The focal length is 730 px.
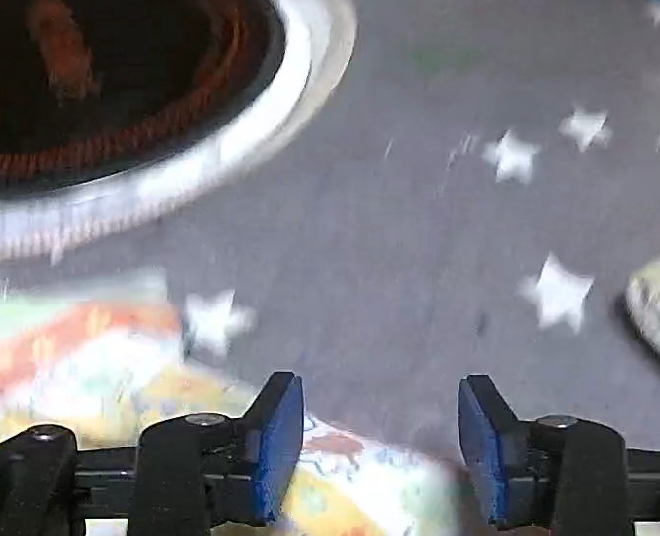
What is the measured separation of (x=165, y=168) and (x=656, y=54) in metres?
0.267

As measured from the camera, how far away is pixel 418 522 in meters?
0.181

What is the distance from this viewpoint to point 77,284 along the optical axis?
0.815 ft

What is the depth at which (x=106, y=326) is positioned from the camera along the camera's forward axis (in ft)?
0.727

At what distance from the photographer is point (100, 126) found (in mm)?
310

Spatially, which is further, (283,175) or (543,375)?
(283,175)

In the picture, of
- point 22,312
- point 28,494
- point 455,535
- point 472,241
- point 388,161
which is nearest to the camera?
point 28,494

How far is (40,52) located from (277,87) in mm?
136

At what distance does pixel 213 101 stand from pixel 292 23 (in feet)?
0.253

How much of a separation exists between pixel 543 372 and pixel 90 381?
143 millimetres

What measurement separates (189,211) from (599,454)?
0.679ft

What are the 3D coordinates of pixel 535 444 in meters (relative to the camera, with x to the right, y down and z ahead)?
(0.032, 0.028, 0.108)

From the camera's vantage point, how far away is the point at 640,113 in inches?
12.64

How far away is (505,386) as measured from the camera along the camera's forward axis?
224 mm

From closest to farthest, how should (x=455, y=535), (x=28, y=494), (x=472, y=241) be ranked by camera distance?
1. (x=28, y=494)
2. (x=455, y=535)
3. (x=472, y=241)

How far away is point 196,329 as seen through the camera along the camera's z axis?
0.237 metres

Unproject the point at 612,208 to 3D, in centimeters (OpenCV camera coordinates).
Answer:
(11.4, -2.3, 27.7)

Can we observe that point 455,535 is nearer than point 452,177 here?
Yes

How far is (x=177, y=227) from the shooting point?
0.268m

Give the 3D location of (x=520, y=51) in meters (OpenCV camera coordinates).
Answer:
(0.097, -0.111, 0.351)

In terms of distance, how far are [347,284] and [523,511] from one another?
0.497 ft

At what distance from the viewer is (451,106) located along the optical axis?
0.317m

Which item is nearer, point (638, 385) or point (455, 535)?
point (455, 535)
